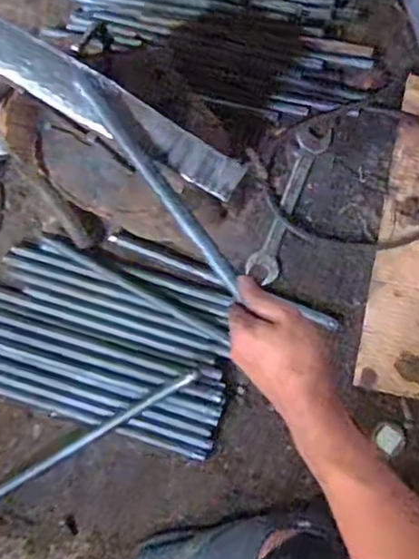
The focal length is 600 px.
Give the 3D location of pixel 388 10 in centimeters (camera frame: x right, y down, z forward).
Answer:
(25.3, -38.4, 77.5)

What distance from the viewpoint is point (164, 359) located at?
0.841m

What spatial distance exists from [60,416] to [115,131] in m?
0.473

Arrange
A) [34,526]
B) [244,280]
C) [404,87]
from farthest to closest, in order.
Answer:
[34,526], [404,87], [244,280]

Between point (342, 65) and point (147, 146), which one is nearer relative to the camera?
point (147, 146)

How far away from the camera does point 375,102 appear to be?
2.627ft

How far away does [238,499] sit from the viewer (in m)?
0.833

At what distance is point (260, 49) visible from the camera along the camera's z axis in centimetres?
80.1

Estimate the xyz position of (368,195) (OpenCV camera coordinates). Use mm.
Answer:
(226, -119, 818)

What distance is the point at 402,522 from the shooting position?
370 mm

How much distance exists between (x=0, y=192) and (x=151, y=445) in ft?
1.340

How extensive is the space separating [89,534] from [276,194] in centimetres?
50.1

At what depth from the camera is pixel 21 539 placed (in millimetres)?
900

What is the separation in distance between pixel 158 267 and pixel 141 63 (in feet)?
0.952

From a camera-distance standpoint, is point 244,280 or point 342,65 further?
point 342,65

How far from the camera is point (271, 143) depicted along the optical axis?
2.720ft

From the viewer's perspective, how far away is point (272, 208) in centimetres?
83.1

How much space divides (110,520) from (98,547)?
0.110ft

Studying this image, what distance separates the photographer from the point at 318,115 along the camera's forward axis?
32.13 inches

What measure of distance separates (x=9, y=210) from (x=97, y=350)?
0.786 ft

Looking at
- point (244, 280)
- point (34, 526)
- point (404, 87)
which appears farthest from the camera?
point (34, 526)

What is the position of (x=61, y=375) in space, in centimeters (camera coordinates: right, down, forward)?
(-18.6, 11.6, 87.2)

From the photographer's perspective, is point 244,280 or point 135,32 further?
point 135,32
